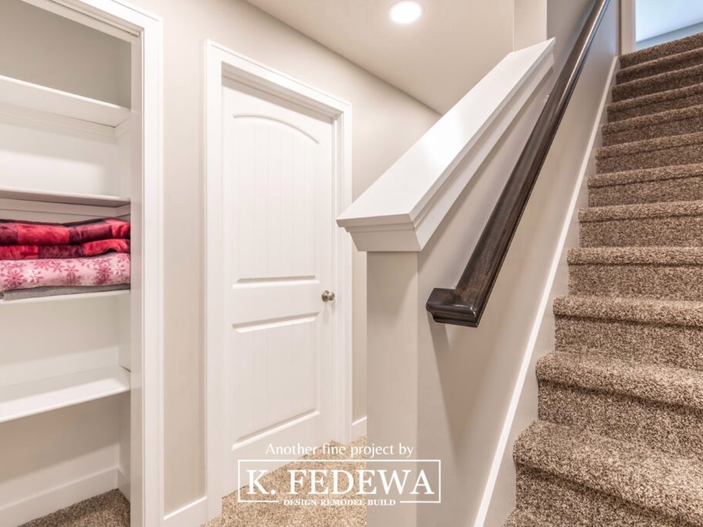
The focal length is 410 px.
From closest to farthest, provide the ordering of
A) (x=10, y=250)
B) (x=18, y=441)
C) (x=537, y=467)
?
(x=537, y=467), (x=10, y=250), (x=18, y=441)

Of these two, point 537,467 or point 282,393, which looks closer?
point 537,467

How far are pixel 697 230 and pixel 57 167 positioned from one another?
2499mm

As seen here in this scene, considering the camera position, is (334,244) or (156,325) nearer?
(156,325)

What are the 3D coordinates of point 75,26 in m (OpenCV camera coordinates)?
(-1.23, -1.05, 1.77)

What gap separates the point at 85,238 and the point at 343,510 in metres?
1.56

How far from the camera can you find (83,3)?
134cm

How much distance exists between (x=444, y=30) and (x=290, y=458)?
7.91 ft

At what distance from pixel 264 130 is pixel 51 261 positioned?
44.3 inches

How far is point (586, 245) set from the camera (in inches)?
65.9

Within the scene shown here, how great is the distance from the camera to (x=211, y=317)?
1.75 metres

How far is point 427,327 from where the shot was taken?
85 cm

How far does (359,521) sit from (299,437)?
643 mm

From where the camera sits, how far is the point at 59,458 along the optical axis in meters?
1.74

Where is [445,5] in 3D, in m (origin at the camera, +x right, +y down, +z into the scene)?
(0.44, -1.21, 1.91)

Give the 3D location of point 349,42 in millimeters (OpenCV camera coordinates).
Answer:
(-11, -1200, 2200)

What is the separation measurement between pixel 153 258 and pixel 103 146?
28.0 inches

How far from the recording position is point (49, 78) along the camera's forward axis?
170 cm

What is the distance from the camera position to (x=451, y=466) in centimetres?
93

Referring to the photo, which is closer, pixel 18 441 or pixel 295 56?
pixel 18 441

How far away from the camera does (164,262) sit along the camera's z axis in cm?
160

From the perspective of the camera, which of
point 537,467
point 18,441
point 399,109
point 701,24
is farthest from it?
point 701,24

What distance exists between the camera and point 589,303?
1.34m
